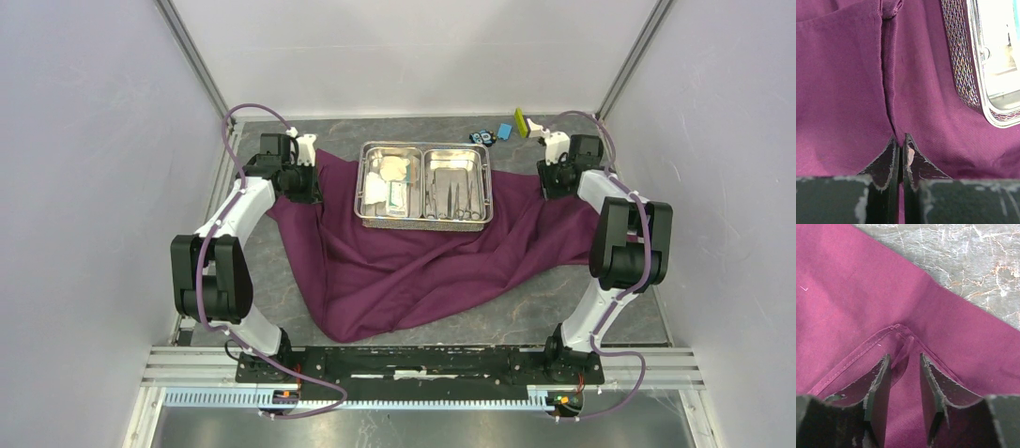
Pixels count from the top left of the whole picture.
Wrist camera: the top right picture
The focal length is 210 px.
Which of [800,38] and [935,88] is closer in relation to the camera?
[800,38]

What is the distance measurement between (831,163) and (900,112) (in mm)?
94

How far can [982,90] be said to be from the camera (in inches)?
7.34

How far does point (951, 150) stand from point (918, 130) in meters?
0.05

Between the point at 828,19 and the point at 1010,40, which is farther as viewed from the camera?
the point at 1010,40

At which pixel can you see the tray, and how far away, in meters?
[985, 102], 0.189 meters

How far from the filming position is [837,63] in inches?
8.19

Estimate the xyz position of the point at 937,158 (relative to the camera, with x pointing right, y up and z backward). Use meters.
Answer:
(0.037, -0.058, -0.258)

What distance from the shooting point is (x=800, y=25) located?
0.20 metres

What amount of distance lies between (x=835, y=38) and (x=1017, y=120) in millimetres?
196

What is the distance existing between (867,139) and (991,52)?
168mm

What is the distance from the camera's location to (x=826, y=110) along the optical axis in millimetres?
214

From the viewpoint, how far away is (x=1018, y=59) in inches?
9.65

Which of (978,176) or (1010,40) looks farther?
(978,176)

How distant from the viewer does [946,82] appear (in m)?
0.24

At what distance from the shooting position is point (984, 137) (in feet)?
0.90

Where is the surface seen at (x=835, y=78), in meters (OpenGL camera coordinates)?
(-0.074, 0.035, -0.210)

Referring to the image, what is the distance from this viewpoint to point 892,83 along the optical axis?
0.710 feet
